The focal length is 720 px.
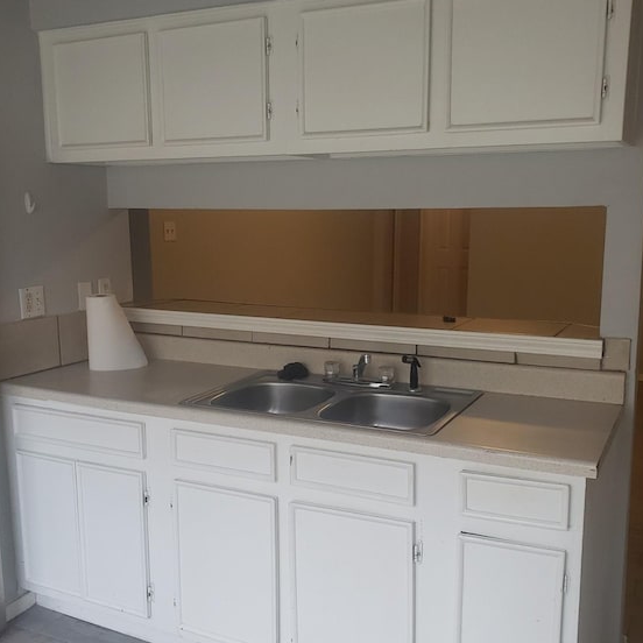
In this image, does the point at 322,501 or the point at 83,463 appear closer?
the point at 322,501

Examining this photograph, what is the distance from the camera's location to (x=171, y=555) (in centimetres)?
228

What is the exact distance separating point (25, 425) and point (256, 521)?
0.94 meters

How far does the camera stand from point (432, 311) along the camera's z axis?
624cm

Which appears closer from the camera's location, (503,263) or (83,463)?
(83,463)

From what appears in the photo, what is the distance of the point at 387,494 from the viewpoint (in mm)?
1927

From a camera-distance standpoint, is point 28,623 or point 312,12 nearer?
point 312,12

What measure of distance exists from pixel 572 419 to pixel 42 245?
1.90 meters

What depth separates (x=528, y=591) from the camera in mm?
1780

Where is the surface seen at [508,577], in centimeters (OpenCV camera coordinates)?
(46, 63, 180)

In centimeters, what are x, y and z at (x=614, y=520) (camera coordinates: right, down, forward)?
(90, 61, 223)

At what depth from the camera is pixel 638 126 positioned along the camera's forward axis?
201 centimetres

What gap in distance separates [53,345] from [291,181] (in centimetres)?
109

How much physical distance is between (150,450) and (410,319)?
3.30 ft

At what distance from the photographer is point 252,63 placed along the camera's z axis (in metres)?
2.21

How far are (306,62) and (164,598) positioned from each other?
68.0 inches

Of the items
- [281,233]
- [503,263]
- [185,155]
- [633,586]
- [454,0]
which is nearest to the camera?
[454,0]

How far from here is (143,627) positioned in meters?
2.41

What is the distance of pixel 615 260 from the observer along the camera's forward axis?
6.88 feet

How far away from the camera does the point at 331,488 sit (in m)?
2.00

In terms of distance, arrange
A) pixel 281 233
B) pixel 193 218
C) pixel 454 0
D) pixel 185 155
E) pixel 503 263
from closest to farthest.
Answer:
pixel 454 0
pixel 185 155
pixel 193 218
pixel 281 233
pixel 503 263

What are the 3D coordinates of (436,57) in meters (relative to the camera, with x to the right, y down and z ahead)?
(0.31, -0.72, 1.98)

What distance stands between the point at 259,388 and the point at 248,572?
2.07 ft
